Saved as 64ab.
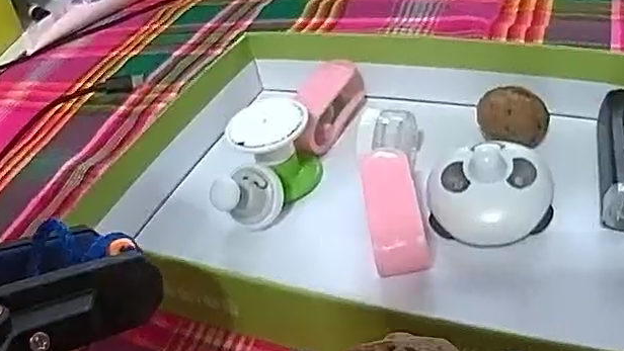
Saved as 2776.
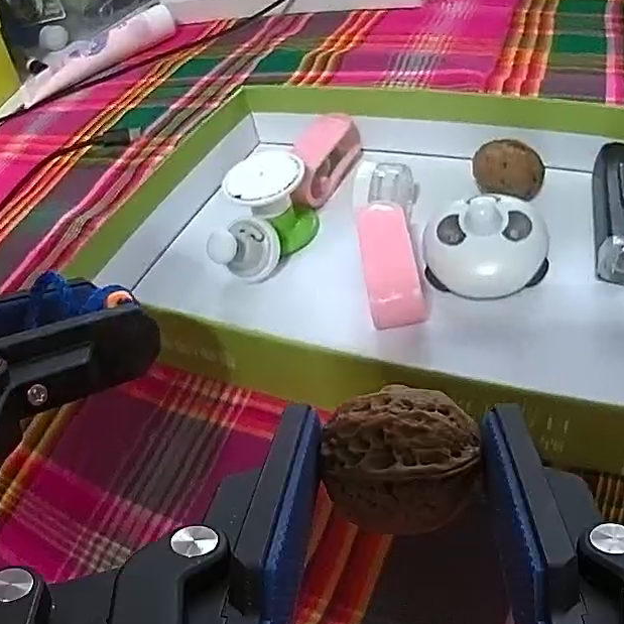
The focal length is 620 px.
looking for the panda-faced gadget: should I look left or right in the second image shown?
right
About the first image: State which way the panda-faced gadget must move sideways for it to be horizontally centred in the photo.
left
